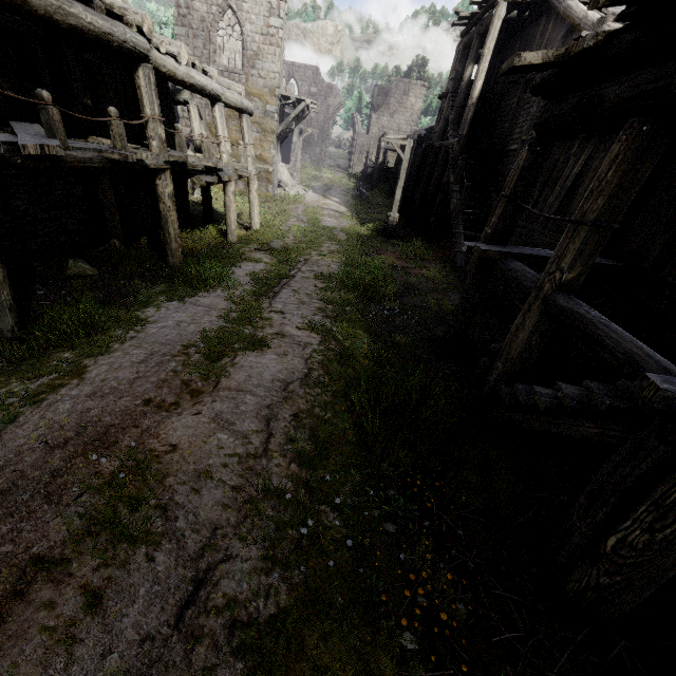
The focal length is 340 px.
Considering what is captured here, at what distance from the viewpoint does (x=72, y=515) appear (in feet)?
9.18

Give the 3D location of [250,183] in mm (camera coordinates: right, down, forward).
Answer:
(-3775, -6703, 14641)

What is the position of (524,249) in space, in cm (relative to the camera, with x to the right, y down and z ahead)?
(317, -150, 575)

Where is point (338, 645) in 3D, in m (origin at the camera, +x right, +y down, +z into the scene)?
(0.00, 2.16, 2.38)

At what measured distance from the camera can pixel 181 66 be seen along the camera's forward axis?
9.04 meters

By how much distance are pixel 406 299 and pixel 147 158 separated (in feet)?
23.9

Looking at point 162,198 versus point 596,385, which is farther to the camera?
point 162,198

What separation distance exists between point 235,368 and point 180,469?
6.39 ft

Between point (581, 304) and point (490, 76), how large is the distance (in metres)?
22.1

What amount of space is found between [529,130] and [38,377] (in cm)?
1801

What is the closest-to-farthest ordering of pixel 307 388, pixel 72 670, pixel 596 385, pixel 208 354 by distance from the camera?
pixel 72 670, pixel 596 385, pixel 307 388, pixel 208 354

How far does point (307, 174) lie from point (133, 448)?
40165mm

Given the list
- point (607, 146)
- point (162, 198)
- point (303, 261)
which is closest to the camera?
point (607, 146)

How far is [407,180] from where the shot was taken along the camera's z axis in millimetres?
26219

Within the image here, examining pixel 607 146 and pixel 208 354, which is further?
pixel 607 146

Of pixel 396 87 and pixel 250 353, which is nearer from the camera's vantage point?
pixel 250 353

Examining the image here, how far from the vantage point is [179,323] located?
20.2ft

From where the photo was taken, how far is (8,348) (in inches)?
196

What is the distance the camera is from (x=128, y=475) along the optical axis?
10.9ft

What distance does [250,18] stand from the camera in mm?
19500

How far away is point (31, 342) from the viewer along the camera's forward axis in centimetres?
520

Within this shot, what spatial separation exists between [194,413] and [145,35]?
8608 mm

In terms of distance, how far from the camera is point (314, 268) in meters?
11.1
